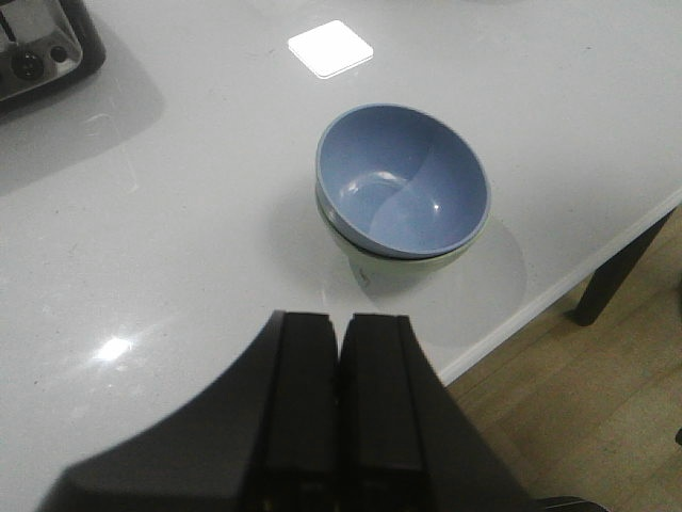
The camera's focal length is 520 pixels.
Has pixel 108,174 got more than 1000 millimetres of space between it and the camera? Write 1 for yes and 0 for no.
0
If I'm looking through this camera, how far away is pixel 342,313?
Maybe 39.9 centimetres.
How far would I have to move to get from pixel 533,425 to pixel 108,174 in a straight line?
Somewhere around 100.2 centimetres.
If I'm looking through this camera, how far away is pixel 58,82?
Looks like 52.5 centimetres.
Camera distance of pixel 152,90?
I'd say 55.3 centimetres.
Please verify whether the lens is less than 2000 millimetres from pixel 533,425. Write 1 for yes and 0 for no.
1
